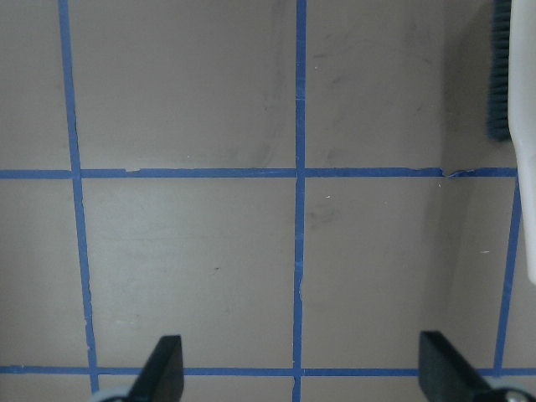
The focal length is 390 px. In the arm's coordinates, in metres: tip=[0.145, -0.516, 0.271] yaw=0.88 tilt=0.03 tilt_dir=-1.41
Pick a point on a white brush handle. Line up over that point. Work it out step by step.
White brush handle: pixel (522, 64)
Spot straight below the gripper: (286, 224)
Gap right in the picture: about 0.213 m
Gap up in the picture: about 0.155 m
Picture right, in the arm's axes = (cos(yaw), sin(yaw)) = (cos(0.88), sin(0.88)) = (0.637, 0.771)
Picture up, in the arm's axes = (-sin(yaw), cos(yaw)) = (-0.771, 0.637)
Move = gap right * picture right + gap up * picture up = 0.213 * (0.637, 0.771) + 0.155 * (-0.771, 0.637) = (0.016, 0.263) m
Target = tip + move = (0.145, -0.516) + (0.016, 0.263) = (0.161, -0.253) m
Distance to move = sqrt(0.016^2 + 0.263^2) = 0.263 m
Lined up already (within 0.02 m)? 0.263 >= 0.02, so no
